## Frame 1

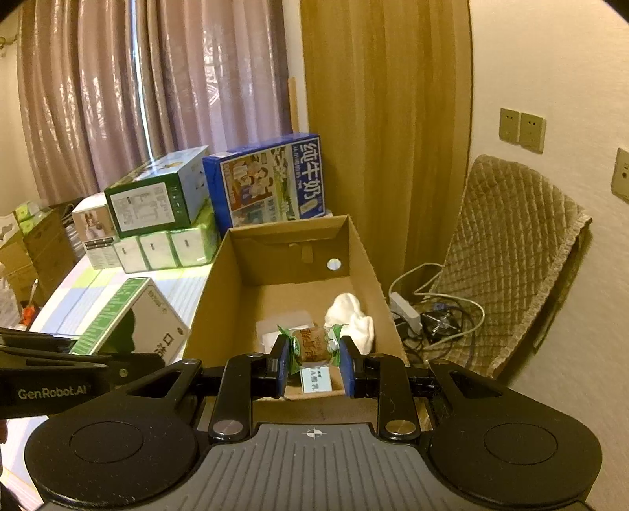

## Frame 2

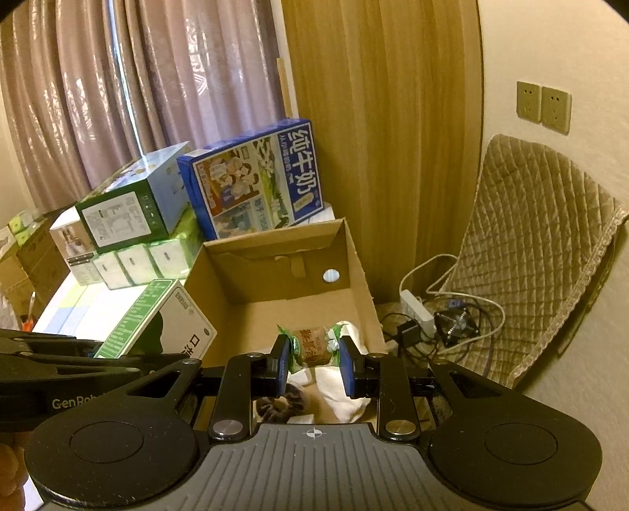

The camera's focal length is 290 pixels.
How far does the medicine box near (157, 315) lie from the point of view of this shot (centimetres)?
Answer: 16.3 centimeters
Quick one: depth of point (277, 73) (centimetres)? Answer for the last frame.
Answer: 116.7 centimeters
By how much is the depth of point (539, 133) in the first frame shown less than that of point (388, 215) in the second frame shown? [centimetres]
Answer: 32.3 centimeters
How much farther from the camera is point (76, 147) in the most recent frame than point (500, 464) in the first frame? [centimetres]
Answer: 112.3 centimeters
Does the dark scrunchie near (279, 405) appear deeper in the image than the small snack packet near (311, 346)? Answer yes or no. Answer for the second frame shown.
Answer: Yes
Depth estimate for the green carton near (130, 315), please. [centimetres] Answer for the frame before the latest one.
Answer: 15.5 centimeters
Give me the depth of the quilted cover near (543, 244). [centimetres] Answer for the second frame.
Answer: 46.4 centimeters
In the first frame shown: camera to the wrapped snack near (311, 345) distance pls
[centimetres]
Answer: 14.1 centimeters
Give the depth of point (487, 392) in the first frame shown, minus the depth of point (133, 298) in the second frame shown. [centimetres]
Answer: -47.6 centimeters
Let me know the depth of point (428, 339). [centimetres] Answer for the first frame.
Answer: 81.4 centimeters
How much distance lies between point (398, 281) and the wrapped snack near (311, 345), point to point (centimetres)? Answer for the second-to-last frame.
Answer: 90.2 centimeters
